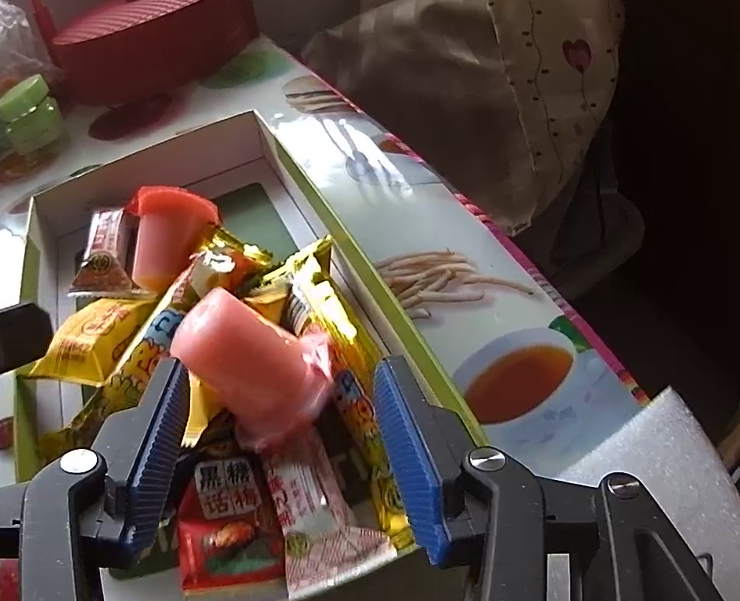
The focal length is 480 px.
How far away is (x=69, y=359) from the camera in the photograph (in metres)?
0.156

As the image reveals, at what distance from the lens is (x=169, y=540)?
144 mm

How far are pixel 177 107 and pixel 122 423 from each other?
342mm

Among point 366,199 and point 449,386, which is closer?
point 449,386

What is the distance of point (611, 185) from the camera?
61.9cm

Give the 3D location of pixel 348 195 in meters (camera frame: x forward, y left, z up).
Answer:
(0.254, 0.011, 0.057)

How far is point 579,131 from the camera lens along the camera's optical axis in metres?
0.510

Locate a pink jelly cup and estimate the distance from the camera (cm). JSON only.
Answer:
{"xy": [249, 361], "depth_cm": 14.0}

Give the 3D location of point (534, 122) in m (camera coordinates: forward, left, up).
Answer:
(0.507, -0.198, 0.197)

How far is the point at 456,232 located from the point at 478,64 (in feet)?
1.253

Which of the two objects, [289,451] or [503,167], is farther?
[503,167]

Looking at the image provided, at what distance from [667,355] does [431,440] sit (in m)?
0.782

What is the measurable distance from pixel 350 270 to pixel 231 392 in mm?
76

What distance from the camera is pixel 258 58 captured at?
0.402 meters

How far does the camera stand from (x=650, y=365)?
68.3cm

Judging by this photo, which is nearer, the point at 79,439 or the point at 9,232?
the point at 79,439

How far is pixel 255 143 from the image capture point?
0.272 m

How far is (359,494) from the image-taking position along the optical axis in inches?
5.68
